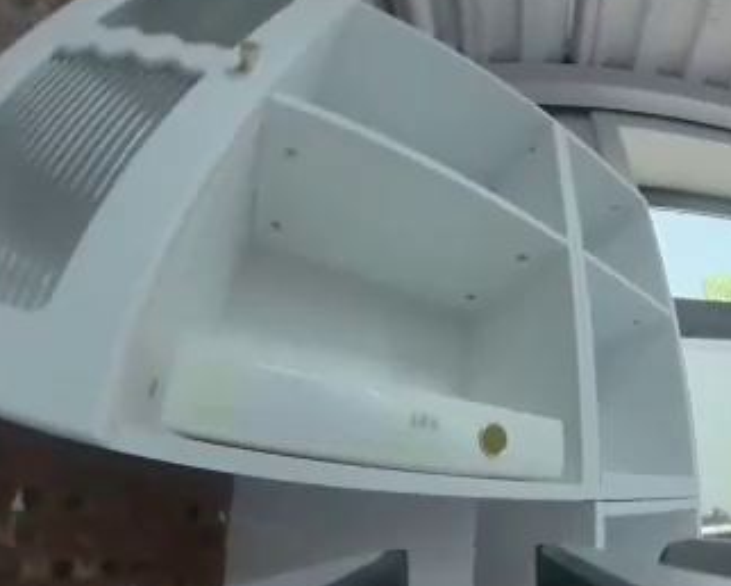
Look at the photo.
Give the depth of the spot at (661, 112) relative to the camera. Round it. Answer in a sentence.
The spot at (661, 112) lies at roughly 41 in from the camera.

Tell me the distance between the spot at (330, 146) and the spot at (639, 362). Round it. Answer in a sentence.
distance from the spot at (330, 146) to the spot at (639, 362) is roughly 23 in

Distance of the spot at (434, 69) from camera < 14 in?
Nope

